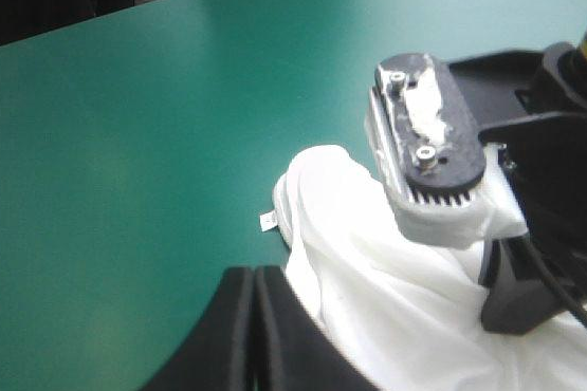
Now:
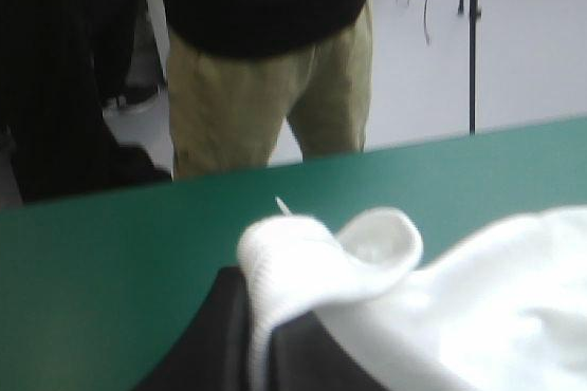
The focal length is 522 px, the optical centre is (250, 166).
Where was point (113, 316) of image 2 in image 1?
[84, 106]
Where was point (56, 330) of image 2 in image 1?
[24, 128]
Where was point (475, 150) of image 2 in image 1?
out of view
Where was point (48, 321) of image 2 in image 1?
[16, 124]
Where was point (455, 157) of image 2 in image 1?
out of view
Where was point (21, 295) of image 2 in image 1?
out of view
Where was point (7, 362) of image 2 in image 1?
out of view
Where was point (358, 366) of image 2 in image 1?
on the gripper
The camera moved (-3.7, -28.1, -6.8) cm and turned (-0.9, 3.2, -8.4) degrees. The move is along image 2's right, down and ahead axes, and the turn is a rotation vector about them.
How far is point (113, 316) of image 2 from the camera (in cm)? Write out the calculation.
In image 1: (84, 106)
Lens distortion: small
Without the rotation = (84, 106) rotated by (0.9, -3.2, 8.4) degrees = (62, 70)
Disparity in y = 70 - 316 = -246 px
Pixels from centre = 70 - 166 = -96 px
Depth = (focal length * move down - pixels from centre * move ahead) / disparity = (522 * (-28.1) - (-96) * (-6.8)) / (-246) = (-14668.2 - 652.8) / (-246) = -15321 / (-246) = 62.3 cm
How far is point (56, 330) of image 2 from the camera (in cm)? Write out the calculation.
In image 1: (24, 128)
Lens distortion: small
Without the rotation = (24, 128) rotated by (0.9, -3.2, 8.4) degrees = (-3, 83)
Disparity in y = 83 - 330 = -247 px
Pixels from centre = 83 - 166 = -83 px
Depth = (focal length * move down - pixels from centre * move ahead) / disparity = (522 * (-28.1) - (-83) * (-6.8)) / (-247) = (-14668.2 - 564.4) / (-247) = -15232.6 / (-247) = 61.7 cm
